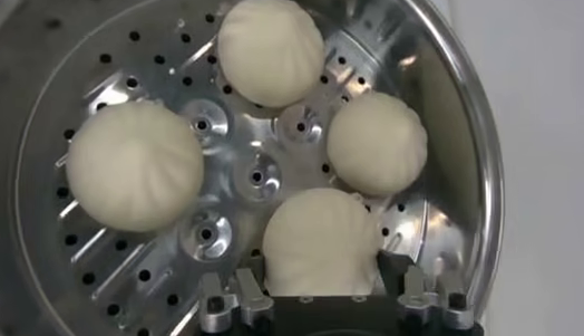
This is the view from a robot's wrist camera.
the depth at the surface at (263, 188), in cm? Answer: approximately 25.4 cm
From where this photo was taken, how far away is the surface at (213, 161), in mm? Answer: approximately 248 mm
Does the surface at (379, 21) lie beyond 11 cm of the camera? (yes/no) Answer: yes
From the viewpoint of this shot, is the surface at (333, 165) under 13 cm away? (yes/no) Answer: no
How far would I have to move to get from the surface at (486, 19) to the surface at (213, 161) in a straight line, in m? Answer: approximately 0.411 m
